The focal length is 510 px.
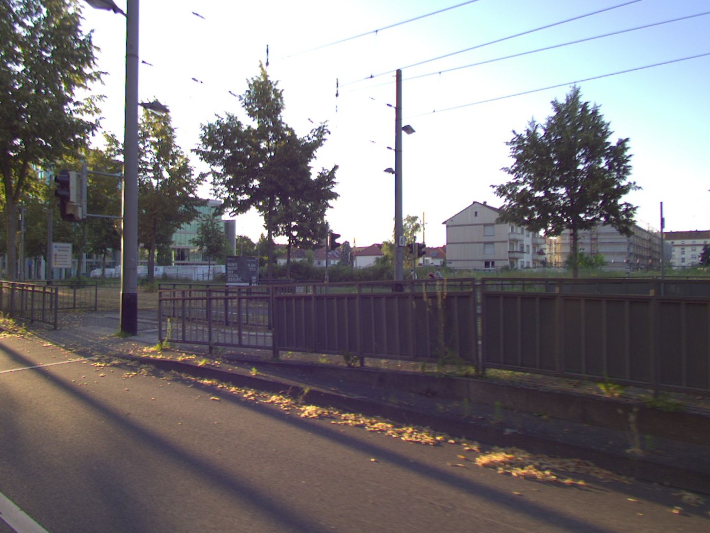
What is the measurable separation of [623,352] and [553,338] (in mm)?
533

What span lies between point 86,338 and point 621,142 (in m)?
24.8

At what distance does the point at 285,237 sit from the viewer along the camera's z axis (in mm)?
39488

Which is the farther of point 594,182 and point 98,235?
point 98,235

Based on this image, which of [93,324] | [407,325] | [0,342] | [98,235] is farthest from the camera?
[98,235]

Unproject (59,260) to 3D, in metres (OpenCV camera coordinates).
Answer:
(-35.22, -0.64, 57.09)

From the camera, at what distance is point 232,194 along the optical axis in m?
23.8

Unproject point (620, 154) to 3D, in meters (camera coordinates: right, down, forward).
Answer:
(12.28, -5.13, 25.15)

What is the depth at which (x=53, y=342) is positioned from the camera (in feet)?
31.7

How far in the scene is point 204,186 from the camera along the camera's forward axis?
98.1 feet

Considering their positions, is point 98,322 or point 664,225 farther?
point 664,225

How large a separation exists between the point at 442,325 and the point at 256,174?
18087 mm

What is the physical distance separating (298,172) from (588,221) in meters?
14.8

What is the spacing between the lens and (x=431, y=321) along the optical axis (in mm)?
5418

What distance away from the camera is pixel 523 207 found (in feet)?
97.7

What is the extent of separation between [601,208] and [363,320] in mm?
25062

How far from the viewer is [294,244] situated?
38.7 m

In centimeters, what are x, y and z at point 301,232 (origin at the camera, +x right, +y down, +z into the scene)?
(-384, -238, 3584)

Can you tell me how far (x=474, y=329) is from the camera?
513 cm

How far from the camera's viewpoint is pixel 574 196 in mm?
26107

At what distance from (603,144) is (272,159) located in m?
15.5

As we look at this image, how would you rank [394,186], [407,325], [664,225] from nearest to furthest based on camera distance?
[407,325] → [664,225] → [394,186]

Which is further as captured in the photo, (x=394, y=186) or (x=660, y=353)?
(x=394, y=186)
